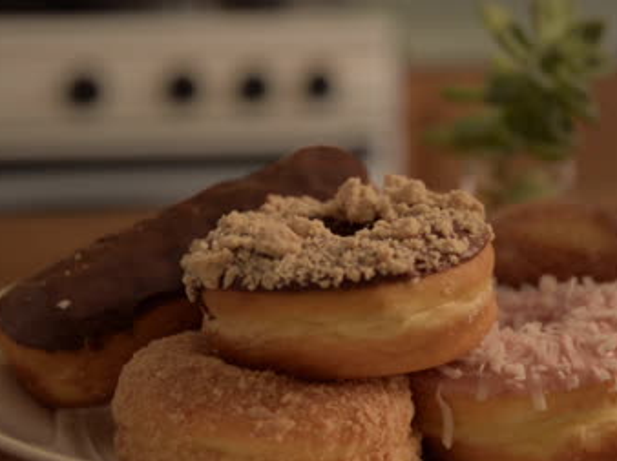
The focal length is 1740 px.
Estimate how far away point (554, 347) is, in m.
0.515
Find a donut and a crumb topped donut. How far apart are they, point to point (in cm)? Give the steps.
Donut: at (130, 286), depth ≈ 54.8 cm
Crumb topped donut: at (347, 281), depth ≈ 48.6 cm
Gap across the image ≈ 6.9 cm
Depth gap = 54.8 - 48.6 = 6.2 cm
Distance = √(gap across the image² + depth gap²) = √(6.9² + 6.2²) = 9.3 cm
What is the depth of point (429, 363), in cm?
50.5
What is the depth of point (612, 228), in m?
0.612
